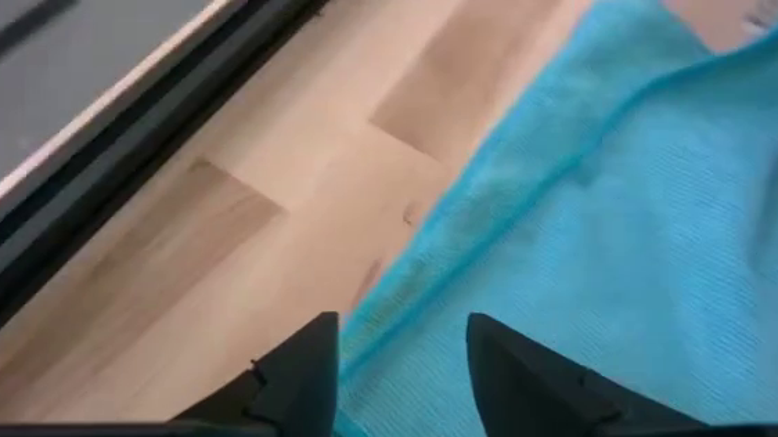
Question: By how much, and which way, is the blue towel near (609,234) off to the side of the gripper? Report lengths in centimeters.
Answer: Looks like 9.2cm to the right.

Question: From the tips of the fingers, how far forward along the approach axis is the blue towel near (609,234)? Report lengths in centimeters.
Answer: 8.1cm forward.

